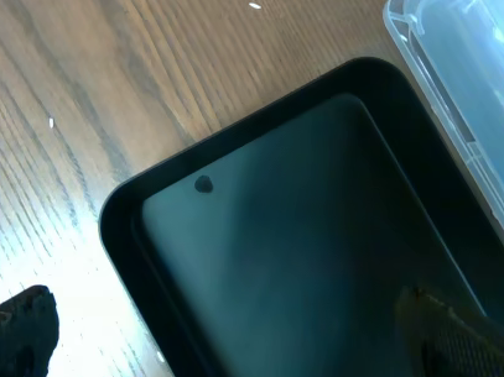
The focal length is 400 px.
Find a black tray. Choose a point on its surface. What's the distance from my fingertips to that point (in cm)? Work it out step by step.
Where the fingertips would meet: pixel (220, 306), depth: about 9.5 cm
Black tray: pixel (311, 213), depth: about 25.5 cm
Forward = object depth - fingertip depth = 25.5 - 9.5 = 16.0 cm
Right of the fingertips: about 5.6 cm
Down from the fingertips: about -0.3 cm
Straight-line distance = sqrt(forward^2 + right^2 + down^2) = sqrt(16.0^2 + 5.6^2 + (-0.3)^2) = 17.0 cm
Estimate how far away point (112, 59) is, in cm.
25.9
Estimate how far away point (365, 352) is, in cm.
24.9
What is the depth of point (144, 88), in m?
0.259
